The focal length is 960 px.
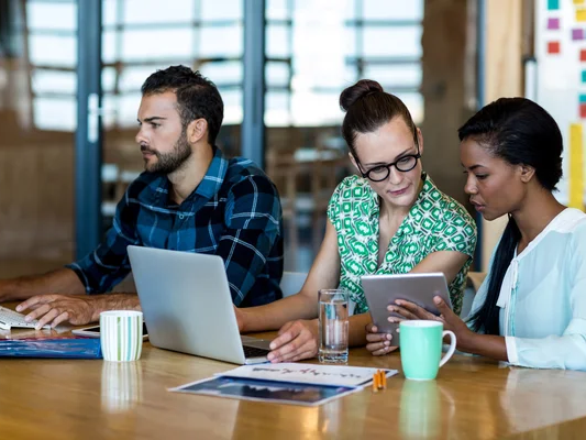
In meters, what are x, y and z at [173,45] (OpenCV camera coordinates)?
(-0.66, -0.95, 5.27)

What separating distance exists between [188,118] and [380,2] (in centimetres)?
253

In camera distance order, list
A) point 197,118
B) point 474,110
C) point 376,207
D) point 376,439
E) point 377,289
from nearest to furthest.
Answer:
point 376,439, point 377,289, point 376,207, point 197,118, point 474,110

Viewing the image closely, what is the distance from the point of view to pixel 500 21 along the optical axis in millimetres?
4451

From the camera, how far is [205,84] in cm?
273

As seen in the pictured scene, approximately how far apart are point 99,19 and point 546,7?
2.33 metres

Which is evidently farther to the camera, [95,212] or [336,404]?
[95,212]

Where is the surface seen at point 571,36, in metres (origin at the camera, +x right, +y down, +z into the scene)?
(1.21, -0.80, 4.20)

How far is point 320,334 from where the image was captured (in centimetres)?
172

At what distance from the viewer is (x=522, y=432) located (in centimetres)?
123

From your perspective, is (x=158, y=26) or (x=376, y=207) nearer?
(x=376, y=207)

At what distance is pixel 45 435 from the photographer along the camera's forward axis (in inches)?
48.8

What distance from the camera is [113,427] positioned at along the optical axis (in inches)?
49.8

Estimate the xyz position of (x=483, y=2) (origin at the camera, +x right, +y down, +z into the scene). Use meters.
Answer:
(0.92, -1.05, 4.67)

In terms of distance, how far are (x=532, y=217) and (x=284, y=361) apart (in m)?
0.61

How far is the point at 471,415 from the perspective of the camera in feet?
4.31

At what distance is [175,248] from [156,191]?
202mm

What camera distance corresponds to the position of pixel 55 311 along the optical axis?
6.67 feet

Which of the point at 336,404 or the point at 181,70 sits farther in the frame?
the point at 181,70

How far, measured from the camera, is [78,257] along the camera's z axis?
5.25 metres

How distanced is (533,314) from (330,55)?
329 centimetres

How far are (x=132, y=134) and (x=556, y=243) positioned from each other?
375cm

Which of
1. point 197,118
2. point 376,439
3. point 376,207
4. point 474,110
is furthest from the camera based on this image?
point 474,110
